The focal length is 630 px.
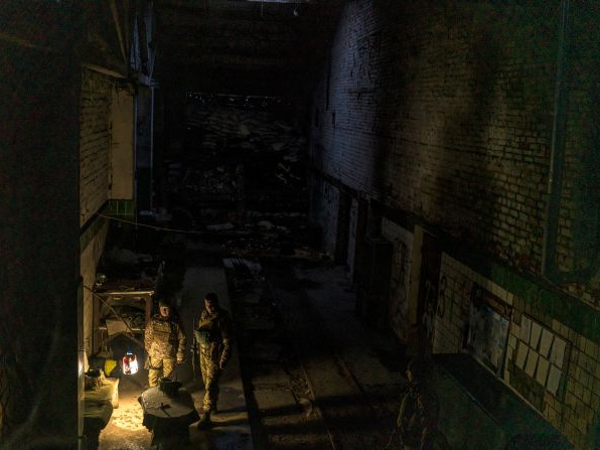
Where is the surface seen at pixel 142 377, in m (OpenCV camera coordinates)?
(-2.48, 2.39, 9.88)

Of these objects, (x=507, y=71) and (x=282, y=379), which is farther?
(x=282, y=379)

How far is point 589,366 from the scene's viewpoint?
636cm

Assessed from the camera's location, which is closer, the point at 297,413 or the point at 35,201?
the point at 35,201

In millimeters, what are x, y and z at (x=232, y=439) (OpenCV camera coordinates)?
(-893, 2817, 8261)

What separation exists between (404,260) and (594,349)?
622 centimetres

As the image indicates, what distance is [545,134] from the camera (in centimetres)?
735

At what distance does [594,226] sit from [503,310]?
87.4 inches

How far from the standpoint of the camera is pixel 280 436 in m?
8.65

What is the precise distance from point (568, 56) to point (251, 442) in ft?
19.3

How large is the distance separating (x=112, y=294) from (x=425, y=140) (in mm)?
6087

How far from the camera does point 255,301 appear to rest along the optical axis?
567 inches

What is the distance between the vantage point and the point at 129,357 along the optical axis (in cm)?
849

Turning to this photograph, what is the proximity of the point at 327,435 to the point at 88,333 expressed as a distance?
12.5 feet

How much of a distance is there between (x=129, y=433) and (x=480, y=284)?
5172mm

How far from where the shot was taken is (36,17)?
5.76 metres

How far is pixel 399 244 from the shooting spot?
12788 mm

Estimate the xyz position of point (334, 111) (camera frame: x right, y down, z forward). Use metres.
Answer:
(1.05, -3.45, 19.11)

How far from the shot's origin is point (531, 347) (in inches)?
298

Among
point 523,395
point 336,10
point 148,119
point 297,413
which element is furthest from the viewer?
point 148,119

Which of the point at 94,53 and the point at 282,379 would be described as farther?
the point at 282,379

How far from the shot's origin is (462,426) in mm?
7415

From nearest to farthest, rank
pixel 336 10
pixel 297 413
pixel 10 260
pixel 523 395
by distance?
pixel 10 260 → pixel 523 395 → pixel 297 413 → pixel 336 10
